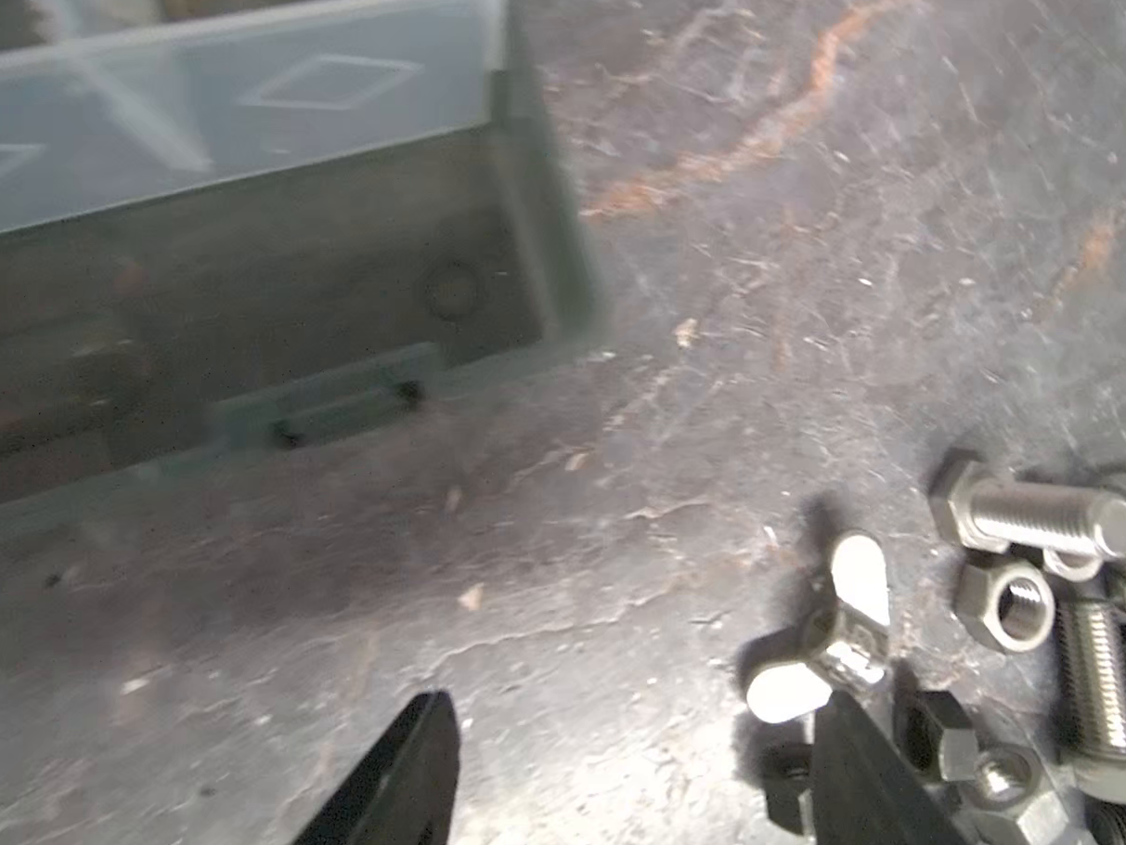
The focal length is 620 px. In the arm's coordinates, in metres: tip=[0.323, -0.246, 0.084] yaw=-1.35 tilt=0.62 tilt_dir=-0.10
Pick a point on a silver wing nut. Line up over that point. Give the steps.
Silver wing nut: pixel (836, 639)
Spot straight below the gripper: (559, 616)
Offset right in the picture ≈ 0.071 m
Offset up in the picture ≈ -0.006 m
Picture right, in the arm's axes = (cos(yaw), sin(yaw)) = (cos(-1.35), sin(-1.35)) = (0.219, -0.976)
Picture up, in the arm's axes = (-sin(yaw), cos(yaw)) = (0.976, 0.219)
Move = offset right × picture right + offset up × picture up = 0.071 × (0.219, -0.976) + (-0.006) × (0.976, 0.219) = (0.010, -0.071) m
Goal = tip + move = (0.323, -0.246) + (0.010, -0.071) = (0.333, -0.317) m
Length of the move = √(0.010² + (-0.071)²) = 0.072 m
Already lined up (within 0.02 m)? 0.072 ≥ 0.02, so no
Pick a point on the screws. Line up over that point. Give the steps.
Screws: pixel (1028, 518)
Spot straight below the gripper: (559, 616)
Offset right in the picture ≈ 0.119 m
Offset up in the picture ≈ 0.024 m
Picture right, in the arm's axes = (cos(yaw), sin(yaw)) = (cos(-1.35), sin(-1.35)) = (0.219, -0.976)
Picture up, in the arm's axes = (-sin(yaw), cos(yaw)) = (0.976, 0.219)
Move = offset right × picture right + offset up × picture up = 0.119 × (0.219, -0.976) + 0.024 × (0.976, 0.219) = (0.049, -0.111) m
Goal = tip + move = (0.323, -0.246) + (0.049, -0.111) = (0.372, -0.357) m
Length of the move = √(0.049² + (-0.111)²) = 0.121 m
Already lined up (within 0.02 m)? 0.121 ≥ 0.02, so no
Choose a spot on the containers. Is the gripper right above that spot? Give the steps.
Containers: pixel (112, 126)
Spot straight below the gripper: (559, 616)
Offset right in the picture ≈ -0.091 m
Offset up in the picture ≈ 0.096 m
Picture right, in the arm's axes = (cos(yaw), sin(yaw)) = (cos(-1.35), sin(-1.35)) = (0.219, -0.976)
Picture up, in the arm's axes = (-sin(yaw), cos(yaw)) = (0.976, 0.219)
Move = offset right × picture right + offset up × picture up = -0.091 × (0.219, -0.976) + 0.096 × (0.976, 0.219) = (0.074, 0.110) m
Goal = tip + move = (0.323, -0.246) + (0.074, 0.110) = (0.397, -0.136) m
Length of the move = √(0.074² + 0.110²) = 0.133 m
Lined up (within 0.02 m)? 0.133 ≥ 0.02, so no
